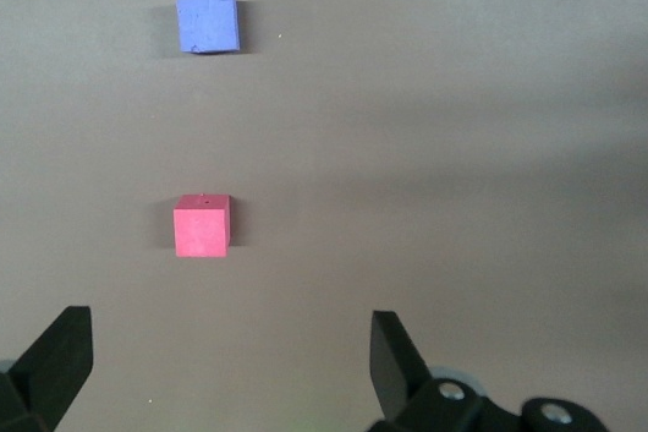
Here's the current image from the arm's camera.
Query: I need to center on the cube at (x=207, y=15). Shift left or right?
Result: left
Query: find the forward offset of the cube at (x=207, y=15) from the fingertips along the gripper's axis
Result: 36.3 centimeters
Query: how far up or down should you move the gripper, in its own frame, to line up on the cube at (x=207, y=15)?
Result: up 18.5 centimeters
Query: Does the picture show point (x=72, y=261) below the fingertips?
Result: no
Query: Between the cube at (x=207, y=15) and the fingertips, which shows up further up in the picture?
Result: the cube at (x=207, y=15)
